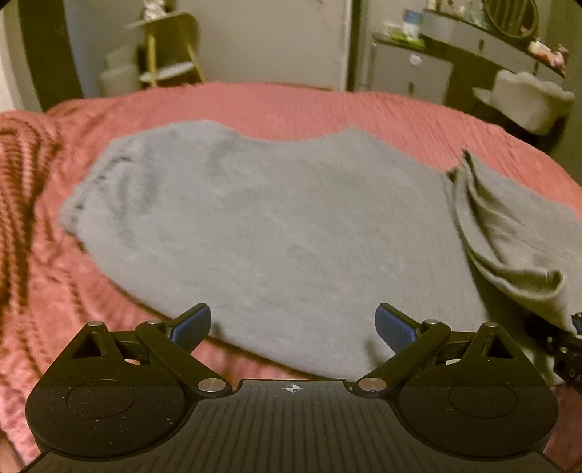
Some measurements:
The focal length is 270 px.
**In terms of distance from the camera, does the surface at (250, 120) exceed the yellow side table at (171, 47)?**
No

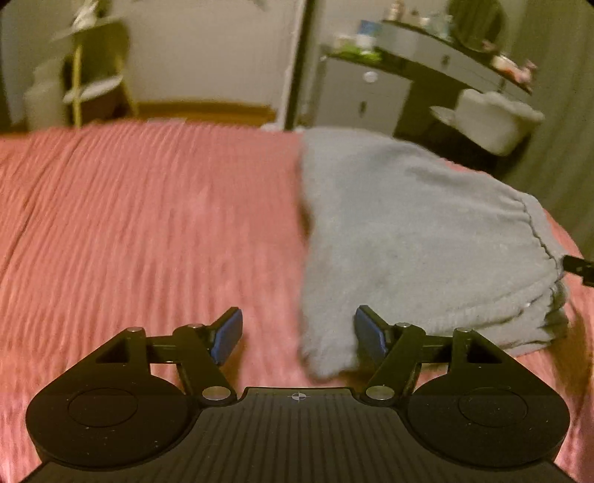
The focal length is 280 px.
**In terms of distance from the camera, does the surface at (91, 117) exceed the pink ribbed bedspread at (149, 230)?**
Yes

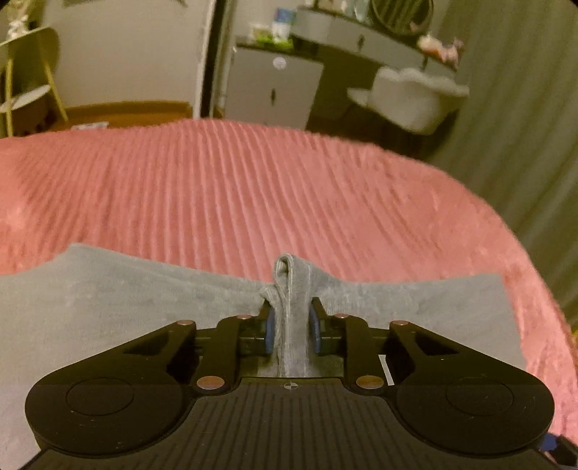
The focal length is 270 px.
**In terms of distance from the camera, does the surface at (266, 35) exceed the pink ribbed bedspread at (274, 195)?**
Yes

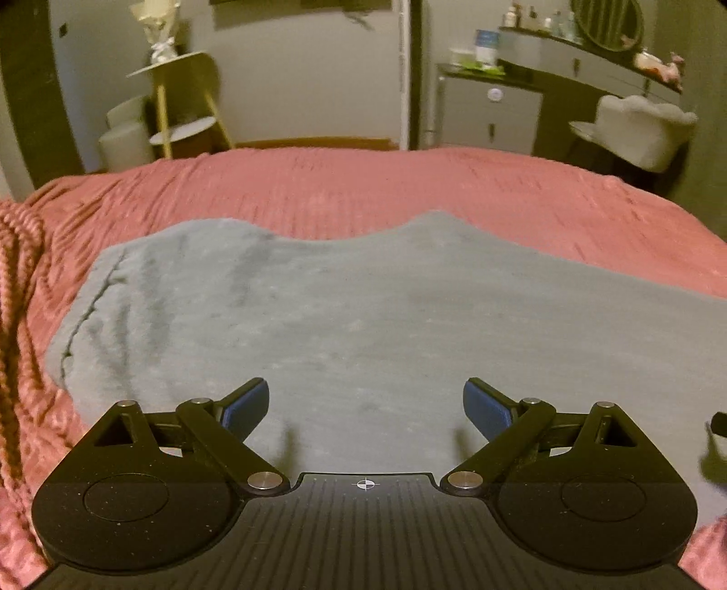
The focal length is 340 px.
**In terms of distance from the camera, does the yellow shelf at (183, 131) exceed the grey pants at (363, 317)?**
Yes

